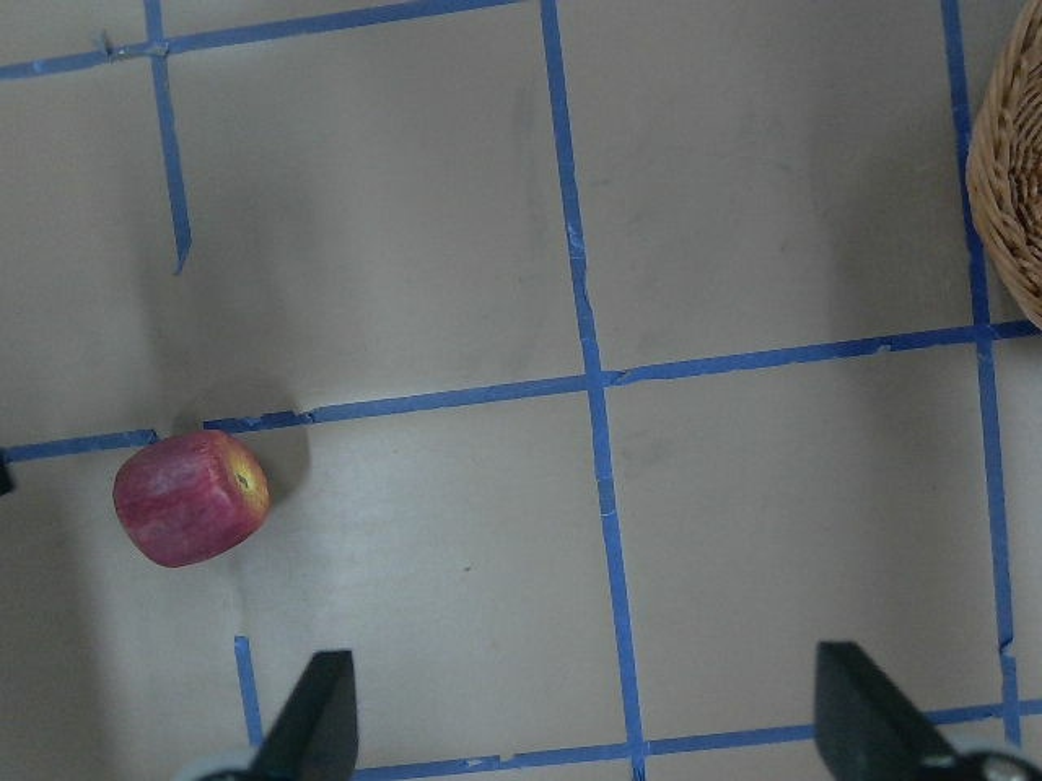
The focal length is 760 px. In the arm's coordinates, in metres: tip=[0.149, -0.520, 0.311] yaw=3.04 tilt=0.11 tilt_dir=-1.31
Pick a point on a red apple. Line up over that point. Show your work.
Red apple: pixel (189, 495)
Where the gripper would land: (566, 480)
Gap right in the picture: about -0.211 m
Gap up in the picture: about 0.002 m
Picture right, in the arm's axes = (cos(yaw), sin(yaw)) = (cos(3.04), sin(3.04)) = (-0.995, 0.101)
Picture up, in the arm's axes = (-sin(yaw), cos(yaw)) = (-0.101, -0.995)
Move = gap right * picture right + gap up * picture up = -0.211 * (-0.995, 0.101) + 0.002 * (-0.101, -0.995) = (0.210, -0.023) m
Goal = tip + move = (0.149, -0.520) + (0.210, -0.023) = (0.359, -0.543) m
Distance to move = sqrt(0.210^2 + (-0.023)^2) = 0.211 m
Lined up already (within 0.02 m)? 0.211 >= 0.02, so no
